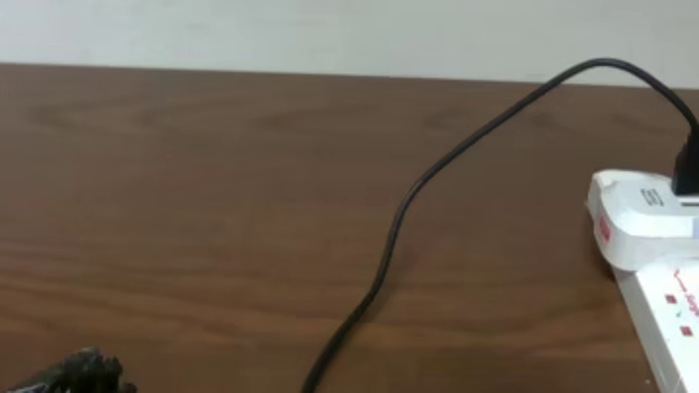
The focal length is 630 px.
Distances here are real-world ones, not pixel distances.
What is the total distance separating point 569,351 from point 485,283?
6.4 cm

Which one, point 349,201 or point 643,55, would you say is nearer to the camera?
point 349,201

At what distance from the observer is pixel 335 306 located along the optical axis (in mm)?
350

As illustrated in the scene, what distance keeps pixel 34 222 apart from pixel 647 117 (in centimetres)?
48.4

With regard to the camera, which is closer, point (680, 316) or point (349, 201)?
point (680, 316)

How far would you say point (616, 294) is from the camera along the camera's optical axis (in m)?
0.347

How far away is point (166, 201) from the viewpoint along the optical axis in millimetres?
443

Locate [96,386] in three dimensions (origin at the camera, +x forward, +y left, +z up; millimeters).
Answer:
(91, 34, -26)

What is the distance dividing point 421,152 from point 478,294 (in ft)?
0.539

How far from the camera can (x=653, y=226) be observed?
315mm

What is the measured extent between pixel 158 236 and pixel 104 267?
0.123ft

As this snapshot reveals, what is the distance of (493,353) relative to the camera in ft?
1.036

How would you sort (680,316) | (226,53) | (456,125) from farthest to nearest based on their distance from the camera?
1. (226,53)
2. (456,125)
3. (680,316)

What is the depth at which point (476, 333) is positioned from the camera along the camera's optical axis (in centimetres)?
32.8

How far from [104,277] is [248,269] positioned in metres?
0.081

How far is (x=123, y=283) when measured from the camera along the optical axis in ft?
1.222

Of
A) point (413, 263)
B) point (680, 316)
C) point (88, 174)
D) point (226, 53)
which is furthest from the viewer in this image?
point (226, 53)

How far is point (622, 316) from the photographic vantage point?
333 millimetres

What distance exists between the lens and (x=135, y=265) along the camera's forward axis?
0.386 meters

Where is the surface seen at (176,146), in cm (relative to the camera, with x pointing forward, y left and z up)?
(50.7, 13.3, 3.9)

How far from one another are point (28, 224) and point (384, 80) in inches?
12.91

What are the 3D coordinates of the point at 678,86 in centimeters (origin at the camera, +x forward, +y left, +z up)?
(58.8, -32.5, 10.8)

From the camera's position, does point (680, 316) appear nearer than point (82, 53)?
Yes
